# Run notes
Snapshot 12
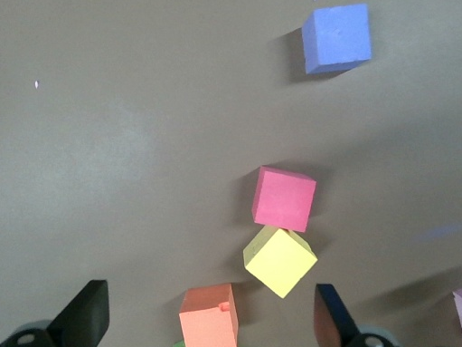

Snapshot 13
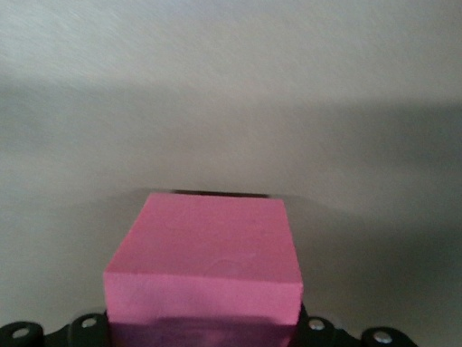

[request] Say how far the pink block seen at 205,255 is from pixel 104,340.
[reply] Around 3.8 cm.
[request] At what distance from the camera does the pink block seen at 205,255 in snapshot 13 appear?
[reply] Around 11.3 cm.
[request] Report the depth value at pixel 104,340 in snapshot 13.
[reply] Around 10.3 cm.
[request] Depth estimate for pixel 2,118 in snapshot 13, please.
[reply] Around 16.1 cm.
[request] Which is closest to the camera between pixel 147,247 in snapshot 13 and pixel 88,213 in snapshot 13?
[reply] Pixel 147,247 in snapshot 13.
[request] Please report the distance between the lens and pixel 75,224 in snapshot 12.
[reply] Around 46.1 cm.
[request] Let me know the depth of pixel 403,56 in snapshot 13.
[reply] Around 15.0 cm.
